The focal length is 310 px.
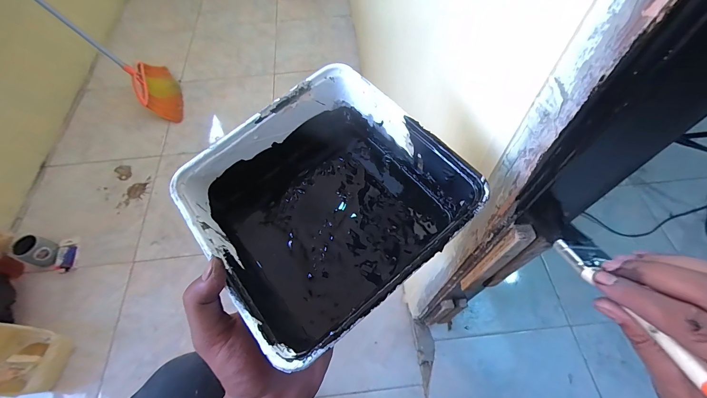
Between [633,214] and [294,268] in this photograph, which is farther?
[633,214]

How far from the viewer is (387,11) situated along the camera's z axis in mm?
1406

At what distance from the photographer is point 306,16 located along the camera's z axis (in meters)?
1.668

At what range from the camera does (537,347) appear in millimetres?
756

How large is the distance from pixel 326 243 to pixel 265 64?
1276 millimetres

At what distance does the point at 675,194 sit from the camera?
95.8 centimetres

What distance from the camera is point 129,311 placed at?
0.825 metres

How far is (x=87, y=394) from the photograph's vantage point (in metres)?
0.738

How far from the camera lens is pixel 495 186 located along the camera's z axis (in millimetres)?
316

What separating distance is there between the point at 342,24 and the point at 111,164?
3.567 ft

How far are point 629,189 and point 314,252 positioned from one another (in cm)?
113.7

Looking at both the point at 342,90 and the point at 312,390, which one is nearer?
the point at 312,390

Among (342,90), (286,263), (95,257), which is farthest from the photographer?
(95,257)

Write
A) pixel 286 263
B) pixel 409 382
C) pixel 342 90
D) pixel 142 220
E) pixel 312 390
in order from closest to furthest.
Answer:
pixel 312 390 < pixel 286 263 < pixel 342 90 < pixel 409 382 < pixel 142 220

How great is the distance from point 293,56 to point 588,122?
1249 mm

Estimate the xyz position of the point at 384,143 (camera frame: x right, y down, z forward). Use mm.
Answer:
(32, -58, 327)

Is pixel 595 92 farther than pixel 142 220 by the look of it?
No

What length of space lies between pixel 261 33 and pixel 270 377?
4.823 ft

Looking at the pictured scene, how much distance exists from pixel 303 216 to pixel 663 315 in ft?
0.872

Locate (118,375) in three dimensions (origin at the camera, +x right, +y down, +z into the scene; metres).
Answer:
(-0.583, 0.437, 0.770)

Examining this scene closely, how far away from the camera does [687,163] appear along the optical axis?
991 millimetres

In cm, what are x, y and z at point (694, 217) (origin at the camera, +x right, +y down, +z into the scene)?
(103.5, 5.6, 94.3)

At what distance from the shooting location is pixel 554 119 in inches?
8.84
